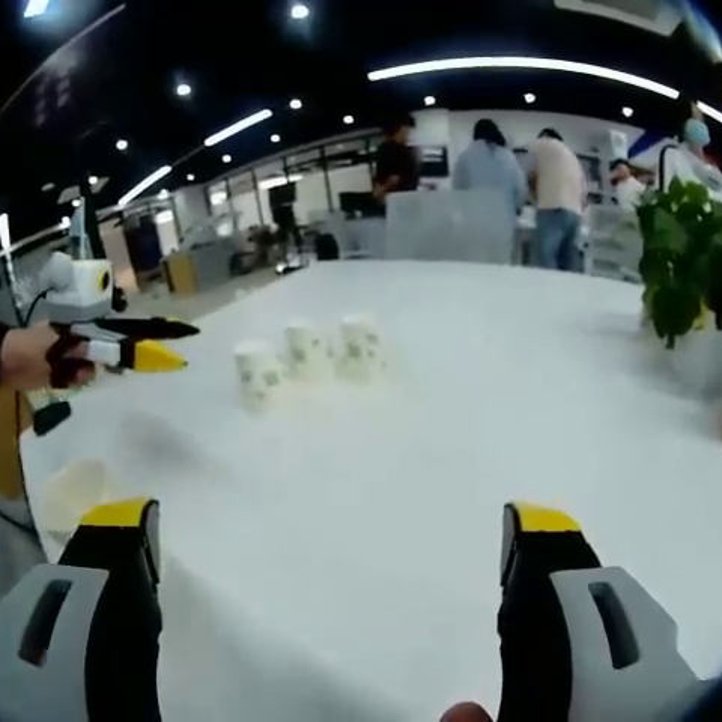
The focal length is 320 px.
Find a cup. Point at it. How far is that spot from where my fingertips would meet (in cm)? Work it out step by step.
Where the fingertips would meet: at (353, 495), depth ≈ 12.8 cm
Cup: at (262, 379), depth ≈ 36.3 cm
Ahead = object depth - fingertip depth = 36.3 - 12.8 = 23.5 cm
Right of the fingertips ≈ -8.6 cm
Down from the fingertips ≈ -3.9 cm
Straight-line distance = √(ahead² + right² + down²) = √(23.5² + (-8.6)² + (-3.9)²) = 25.3 cm
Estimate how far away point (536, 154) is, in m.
1.482
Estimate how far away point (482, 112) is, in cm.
320.4
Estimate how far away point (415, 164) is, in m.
1.870
